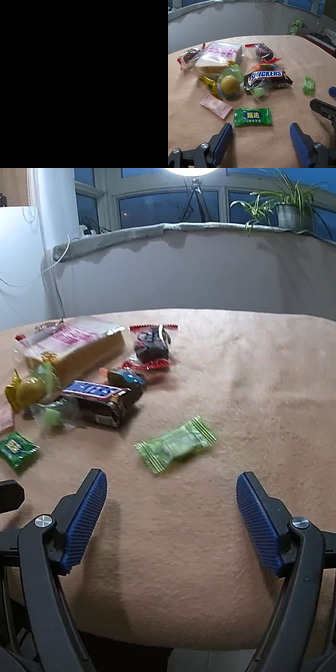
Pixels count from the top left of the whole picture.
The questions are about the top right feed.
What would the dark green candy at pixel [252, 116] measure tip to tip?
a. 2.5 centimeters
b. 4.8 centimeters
b. 4.8 centimeters
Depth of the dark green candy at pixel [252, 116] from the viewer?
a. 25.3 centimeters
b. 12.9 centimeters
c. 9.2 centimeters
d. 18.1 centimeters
b. 12.9 centimeters
